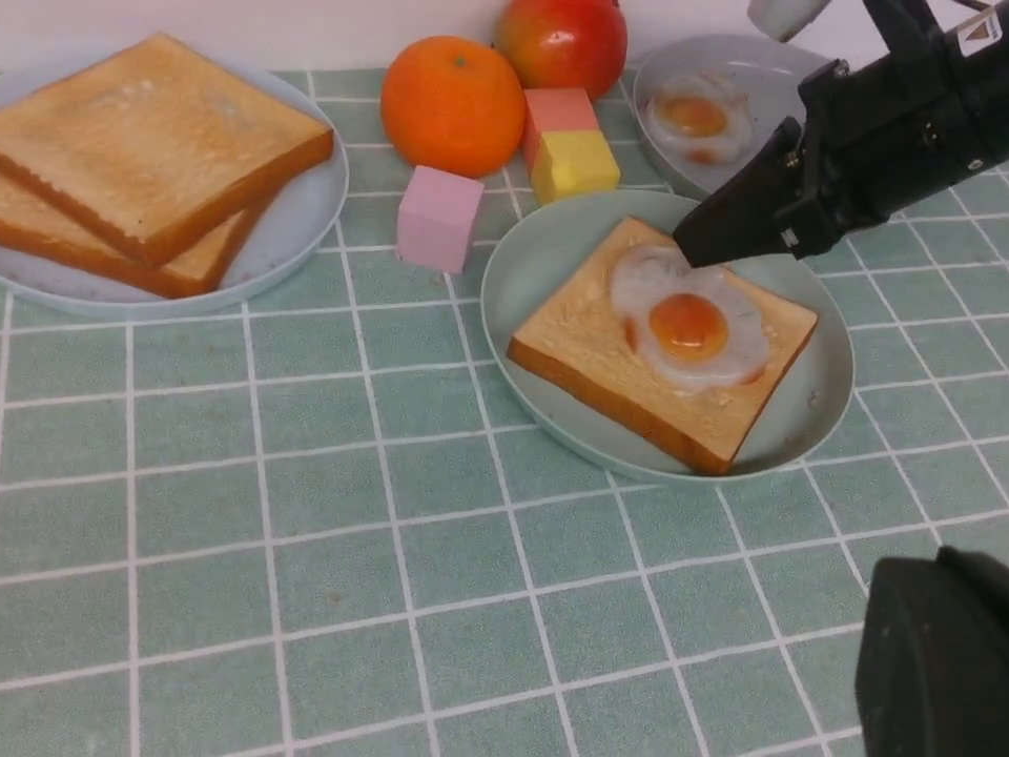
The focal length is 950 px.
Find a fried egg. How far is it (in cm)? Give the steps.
Location: (691, 327)
Endpoints: (622, 254), (749, 382)
Size in the image = sqrt((749 - 622)^2 + (382 - 254)^2) = 180 px
Real size: about 8.9 cm
Depth = focal length * real size / size in the image = 950 * 8.9 / 180 = 47.0 cm
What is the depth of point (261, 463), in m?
0.402
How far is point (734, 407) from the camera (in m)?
0.441
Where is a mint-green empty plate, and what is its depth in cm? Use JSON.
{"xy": [527, 262], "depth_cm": 50.2}
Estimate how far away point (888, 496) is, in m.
0.463
